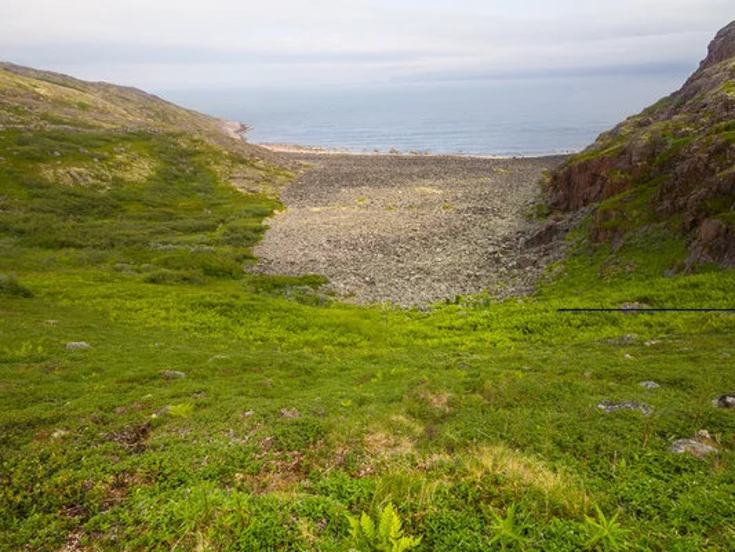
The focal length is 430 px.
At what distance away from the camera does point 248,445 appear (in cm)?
964

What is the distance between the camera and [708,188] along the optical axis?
24.2m

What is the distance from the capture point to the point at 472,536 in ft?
20.3

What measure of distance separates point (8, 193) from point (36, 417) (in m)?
52.4

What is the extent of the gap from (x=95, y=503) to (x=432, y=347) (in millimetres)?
14869

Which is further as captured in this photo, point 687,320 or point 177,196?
point 177,196

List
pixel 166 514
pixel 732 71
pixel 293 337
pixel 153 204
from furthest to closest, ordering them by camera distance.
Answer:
pixel 153 204 → pixel 732 71 → pixel 293 337 → pixel 166 514

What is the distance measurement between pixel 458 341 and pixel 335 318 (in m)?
7.58

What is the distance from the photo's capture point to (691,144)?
31.1 meters

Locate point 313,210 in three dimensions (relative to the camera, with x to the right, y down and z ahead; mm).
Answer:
(-7852, -9609, 63307)

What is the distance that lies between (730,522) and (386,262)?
111 ft

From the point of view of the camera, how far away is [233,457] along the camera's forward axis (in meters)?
9.10

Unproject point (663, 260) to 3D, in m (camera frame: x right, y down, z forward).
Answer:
(16.38, -0.87, 23.22)

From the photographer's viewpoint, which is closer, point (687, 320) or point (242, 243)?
point (687, 320)

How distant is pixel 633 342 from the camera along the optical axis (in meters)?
16.2

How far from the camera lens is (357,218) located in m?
57.2

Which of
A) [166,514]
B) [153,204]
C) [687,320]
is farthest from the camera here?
[153,204]

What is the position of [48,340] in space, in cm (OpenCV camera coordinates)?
(-1265, 255, 1748)

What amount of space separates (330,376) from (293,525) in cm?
916

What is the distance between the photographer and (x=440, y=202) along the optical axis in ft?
218

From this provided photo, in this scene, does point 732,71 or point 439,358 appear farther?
point 732,71

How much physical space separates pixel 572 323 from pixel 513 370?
7.09m

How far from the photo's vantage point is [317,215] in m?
59.7
